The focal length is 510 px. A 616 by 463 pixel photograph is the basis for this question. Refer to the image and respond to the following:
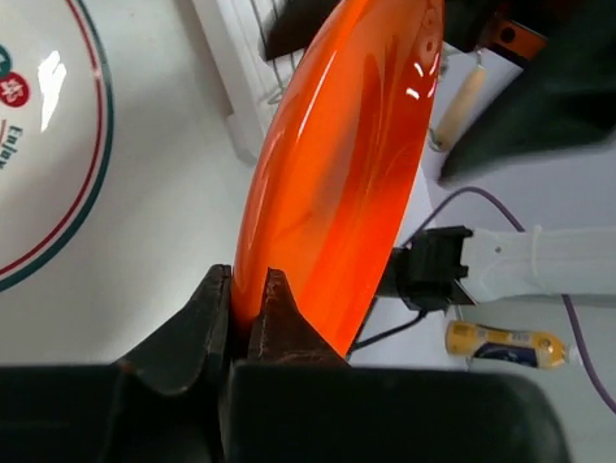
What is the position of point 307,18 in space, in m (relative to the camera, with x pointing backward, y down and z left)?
(-0.171, -0.072, 0.000)

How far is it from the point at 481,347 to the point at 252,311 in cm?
93.7

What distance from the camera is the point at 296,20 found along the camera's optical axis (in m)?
0.169

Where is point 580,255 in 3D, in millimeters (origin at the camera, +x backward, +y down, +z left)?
(-479, 22, -246)

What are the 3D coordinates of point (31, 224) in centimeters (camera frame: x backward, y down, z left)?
(-25.4, -0.4, 14.3)

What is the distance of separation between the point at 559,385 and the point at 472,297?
0.586 m

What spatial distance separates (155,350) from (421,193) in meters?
0.809

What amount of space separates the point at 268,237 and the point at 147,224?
27.9 centimetres

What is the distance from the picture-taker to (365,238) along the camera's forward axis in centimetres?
22.8

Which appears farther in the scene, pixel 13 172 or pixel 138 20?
pixel 138 20

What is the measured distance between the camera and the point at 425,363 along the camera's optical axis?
0.893m

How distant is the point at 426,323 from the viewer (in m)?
0.899

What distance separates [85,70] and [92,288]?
136 mm

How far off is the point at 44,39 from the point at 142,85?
3.75 inches

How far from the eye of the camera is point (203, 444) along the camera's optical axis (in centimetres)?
6.9

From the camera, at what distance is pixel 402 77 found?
0.192 meters

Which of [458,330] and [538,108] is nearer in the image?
[538,108]

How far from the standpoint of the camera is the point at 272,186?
10.3cm

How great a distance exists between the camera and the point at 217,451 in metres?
0.083

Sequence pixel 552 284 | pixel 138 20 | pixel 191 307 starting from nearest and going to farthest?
pixel 191 307, pixel 138 20, pixel 552 284

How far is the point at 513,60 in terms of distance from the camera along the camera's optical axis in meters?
0.201

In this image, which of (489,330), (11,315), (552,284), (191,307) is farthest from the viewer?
(489,330)

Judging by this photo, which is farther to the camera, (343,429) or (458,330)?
(458,330)
